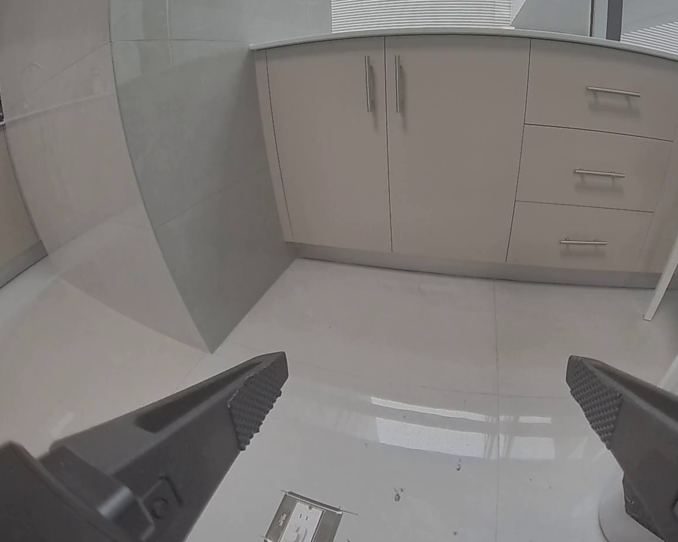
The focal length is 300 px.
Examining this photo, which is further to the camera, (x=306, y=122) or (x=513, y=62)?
(x=306, y=122)

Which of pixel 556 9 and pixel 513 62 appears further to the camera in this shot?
pixel 556 9

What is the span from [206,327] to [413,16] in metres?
1.368

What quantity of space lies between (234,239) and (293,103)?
1.451 ft

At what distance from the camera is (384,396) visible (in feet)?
2.346

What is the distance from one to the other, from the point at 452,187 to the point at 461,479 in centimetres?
72.1

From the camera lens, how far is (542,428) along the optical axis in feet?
1.786

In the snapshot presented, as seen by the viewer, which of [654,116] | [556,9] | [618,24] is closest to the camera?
[654,116]

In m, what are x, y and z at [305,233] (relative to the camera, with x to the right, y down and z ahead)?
(-0.122, -0.130, 1.102)

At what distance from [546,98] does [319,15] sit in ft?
3.310

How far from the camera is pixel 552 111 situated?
1.804 feet

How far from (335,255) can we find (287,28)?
859 millimetres

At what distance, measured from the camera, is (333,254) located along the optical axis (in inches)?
46.64

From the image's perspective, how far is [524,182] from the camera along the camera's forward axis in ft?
2.266

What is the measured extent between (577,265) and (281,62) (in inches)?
44.10

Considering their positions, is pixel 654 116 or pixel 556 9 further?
pixel 556 9

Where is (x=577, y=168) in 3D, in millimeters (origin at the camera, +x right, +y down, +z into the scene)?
(624, -258, 601)

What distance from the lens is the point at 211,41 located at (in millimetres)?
635

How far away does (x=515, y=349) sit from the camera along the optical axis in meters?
0.729

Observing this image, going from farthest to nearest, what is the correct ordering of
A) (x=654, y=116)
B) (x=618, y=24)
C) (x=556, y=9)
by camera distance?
1. (x=556, y=9)
2. (x=618, y=24)
3. (x=654, y=116)

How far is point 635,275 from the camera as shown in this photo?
0.729 metres

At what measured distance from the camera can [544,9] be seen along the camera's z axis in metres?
0.689

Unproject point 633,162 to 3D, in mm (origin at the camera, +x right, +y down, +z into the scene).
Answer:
(774, -263, 515)
